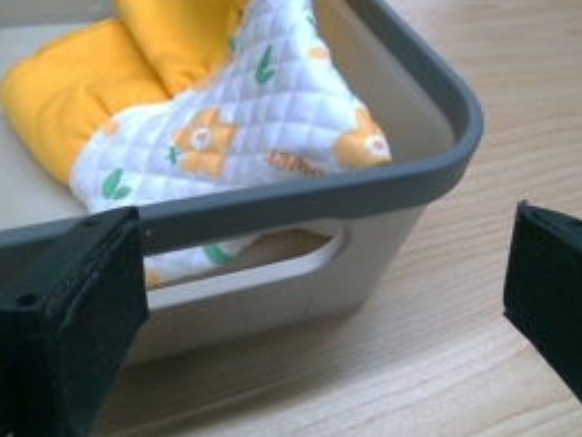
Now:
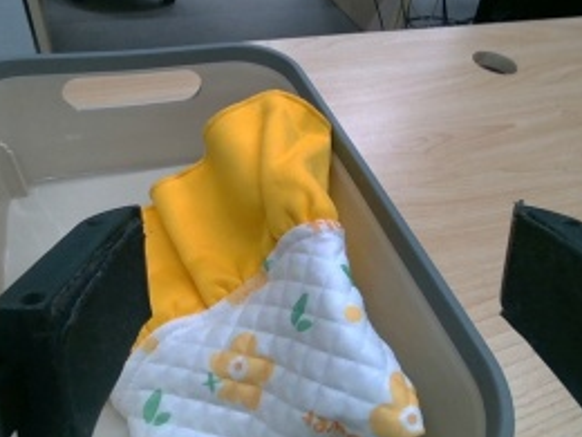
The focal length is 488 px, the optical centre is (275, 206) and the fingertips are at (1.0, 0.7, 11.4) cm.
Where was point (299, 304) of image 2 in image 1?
[263, 60]
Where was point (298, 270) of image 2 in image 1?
[263, 29]
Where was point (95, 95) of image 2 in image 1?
out of view
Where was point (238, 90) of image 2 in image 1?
out of view
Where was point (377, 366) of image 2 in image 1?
[342, 98]
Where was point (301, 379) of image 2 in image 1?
[263, 126]
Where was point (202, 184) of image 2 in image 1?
out of view
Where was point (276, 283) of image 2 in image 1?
[241, 56]
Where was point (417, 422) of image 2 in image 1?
[383, 148]
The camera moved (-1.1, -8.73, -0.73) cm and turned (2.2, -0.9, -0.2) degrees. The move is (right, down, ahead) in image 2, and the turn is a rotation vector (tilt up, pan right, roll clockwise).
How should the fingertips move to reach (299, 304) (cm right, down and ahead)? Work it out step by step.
Match in image 1: (263, 60)
Lens distortion: small
Without the rotation = (263, 60) rotated by (-2.2, 0.9, 0.2) degrees = (271, 80)
Parallax in y = 80 - 304 = -224 px
Pixels from centre = 80 - 206 = -126 px
Depth = (focal length * move down - pixels from centre * move ahead) / parallax = (488 * (-8.73) - (-126) * (-0.73)) / (-224) = (-4260.24 - 91.98) / (-224) = -4352.22 / (-224) = 19.4 cm
Right of the camera = (x - centre x) * depth / focal length = (299 - 275) * 19.4 / 488 = 1.0 cm
Down from the camera = (y - centre y) * depth / focal length = (304 - 206) * 19.4 / 488 = 3.9 cm
Offset = (right, down, depth) - fingertips = (1.0, 3.9, 19.4) - (1.0, 0.7, 11.4) = (0.0, 3.2, 8.0) cm
Would closing now pinch that exact spot? no
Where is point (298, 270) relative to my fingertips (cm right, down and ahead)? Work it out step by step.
Match in image 1: (263, 29)
Lens distortion: small
Without the rotation = (263, 29) rotated by (-2.2, 0.9, 0.2) degrees = (271, 50)
Parallax in y = 50 - 270 = -220 px
Pixels from centre = 50 - 206 = -156 px
Depth = (focal length * move down - pixels from centre * move ahead) / parallax = (488 * (-8.73) - (-156) * (-0.73)) / (-220) = (-4260.24 - 113.88) / (-220) = -4374.12 / (-220) = 19.9 cm
Right of the camera = (x - centre x) * depth / focal length = (298 - 275) * 19.9 / 488 = 0.9 cm
Down from the camera = (y - centre y) * depth / focal length = (270 - 206) * 19.9 / 488 = 2.6 cm
Offset = (right, down, depth) - fingertips = (0.9, 2.6, 19.9) - (1.0, 0.7, 11.4) = (-0.1, 1.9, 8.5) cm
Would closing now pinch that exact spot? no
